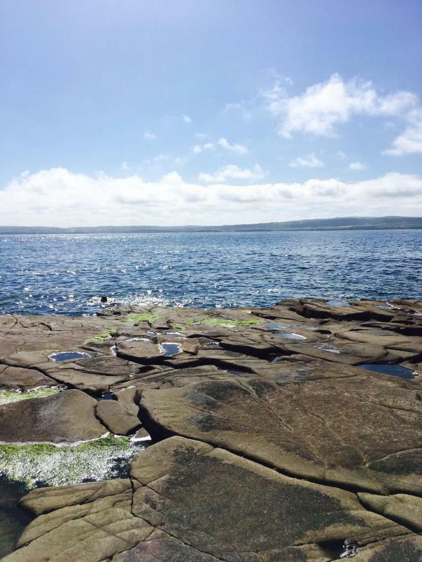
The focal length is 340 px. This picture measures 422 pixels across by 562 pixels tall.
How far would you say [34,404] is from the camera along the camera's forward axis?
9000 mm

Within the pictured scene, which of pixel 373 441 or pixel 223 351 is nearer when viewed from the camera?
pixel 373 441

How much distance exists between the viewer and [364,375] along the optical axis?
1047 centimetres

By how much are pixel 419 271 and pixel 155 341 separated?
4213 centimetres

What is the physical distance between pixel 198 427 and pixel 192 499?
203 centimetres

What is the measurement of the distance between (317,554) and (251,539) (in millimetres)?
871

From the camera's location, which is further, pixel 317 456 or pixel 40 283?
pixel 40 283

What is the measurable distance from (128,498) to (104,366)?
23.7ft

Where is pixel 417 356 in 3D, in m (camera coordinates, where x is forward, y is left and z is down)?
(13.21, -8.11, 2.96)

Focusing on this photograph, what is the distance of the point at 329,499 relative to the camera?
524cm

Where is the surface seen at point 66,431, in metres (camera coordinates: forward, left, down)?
(8.04, 3.45, 3.61)

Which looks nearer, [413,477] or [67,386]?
[413,477]

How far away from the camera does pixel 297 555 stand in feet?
14.2

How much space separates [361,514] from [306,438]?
198cm

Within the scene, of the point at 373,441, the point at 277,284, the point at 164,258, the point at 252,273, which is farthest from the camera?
the point at 164,258

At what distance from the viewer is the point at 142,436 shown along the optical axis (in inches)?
314

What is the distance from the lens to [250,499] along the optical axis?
5.27 m

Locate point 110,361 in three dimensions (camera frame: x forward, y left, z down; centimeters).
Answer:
(1270, 380, 306)

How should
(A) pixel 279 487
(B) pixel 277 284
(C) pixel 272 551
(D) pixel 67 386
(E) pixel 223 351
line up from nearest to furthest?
(C) pixel 272 551 → (A) pixel 279 487 → (D) pixel 67 386 → (E) pixel 223 351 → (B) pixel 277 284

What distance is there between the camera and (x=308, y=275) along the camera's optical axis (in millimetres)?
44062

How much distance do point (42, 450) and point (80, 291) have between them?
28.6 m

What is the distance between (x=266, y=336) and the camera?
15.8 meters

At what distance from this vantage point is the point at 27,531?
4887 mm
